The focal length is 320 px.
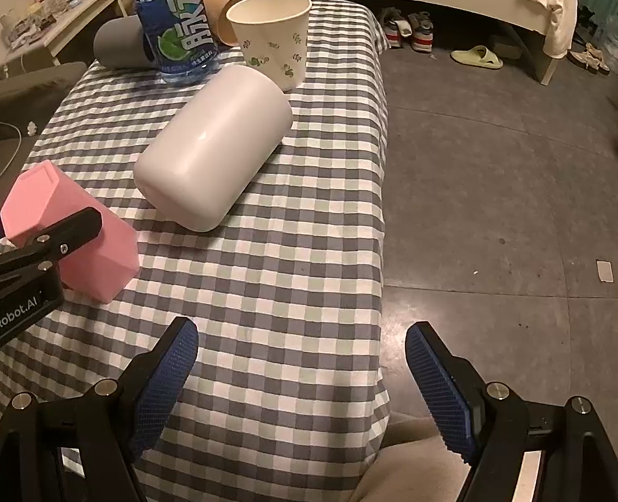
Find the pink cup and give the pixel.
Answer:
(93, 246)

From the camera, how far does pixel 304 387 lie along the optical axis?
0.584 ft

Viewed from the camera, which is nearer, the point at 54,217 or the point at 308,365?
the point at 54,217

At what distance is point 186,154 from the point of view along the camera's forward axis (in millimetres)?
171

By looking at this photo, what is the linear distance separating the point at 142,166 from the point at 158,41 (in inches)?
6.54

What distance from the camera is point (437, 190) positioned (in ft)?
2.733

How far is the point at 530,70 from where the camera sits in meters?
1.085

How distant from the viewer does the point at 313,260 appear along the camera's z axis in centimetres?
21.0

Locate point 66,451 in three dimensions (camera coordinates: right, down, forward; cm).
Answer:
(-17.8, 15.3, 15.4)

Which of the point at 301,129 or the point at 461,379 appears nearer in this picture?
the point at 461,379

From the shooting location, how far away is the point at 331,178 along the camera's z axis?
23.4 cm

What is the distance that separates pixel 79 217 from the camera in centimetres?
14.0

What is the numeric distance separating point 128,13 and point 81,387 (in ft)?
4.702

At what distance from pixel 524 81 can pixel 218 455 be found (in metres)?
1.595

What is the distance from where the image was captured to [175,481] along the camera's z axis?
153 mm

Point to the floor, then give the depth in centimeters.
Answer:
[540,199], 80.9 centimeters

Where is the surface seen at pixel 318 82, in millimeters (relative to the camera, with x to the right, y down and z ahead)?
(10, -160, 280)

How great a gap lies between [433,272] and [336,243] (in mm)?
604

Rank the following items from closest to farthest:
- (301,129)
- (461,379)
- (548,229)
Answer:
(461,379) → (301,129) → (548,229)

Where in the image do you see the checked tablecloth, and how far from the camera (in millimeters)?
[282, 262], 210 millimeters
